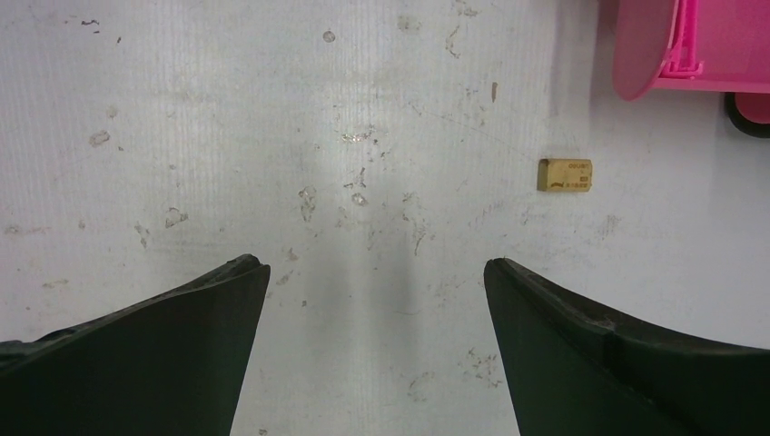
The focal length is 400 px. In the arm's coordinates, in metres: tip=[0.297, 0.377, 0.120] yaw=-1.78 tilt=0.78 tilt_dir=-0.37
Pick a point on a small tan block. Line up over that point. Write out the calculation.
Small tan block: pixel (565, 174)
Spot straight below the gripper: (349, 227)
Error right in the picture ≈ 0.141 m
Error up in the picture ≈ 0.034 m
Picture right, in the arm's axes = (cos(yaw), sin(yaw)) = (cos(-1.78), sin(-1.78)) = (-0.208, -0.978)
Picture up, in the arm's axes = (-sin(yaw), cos(yaw)) = (0.978, -0.208)
Move = error right × picture right + error up × picture up = 0.141 × (-0.208, -0.978) + 0.034 × (0.978, -0.208) = (0.004, -0.145) m
Target = tip + move = (0.297, 0.377) + (0.004, -0.145) = (0.301, 0.232) m
Length of the move = √(0.004² + (-0.145)²) = 0.145 m
Already lined up (within 0.02 m)? 0.145 ≥ 0.02, so no
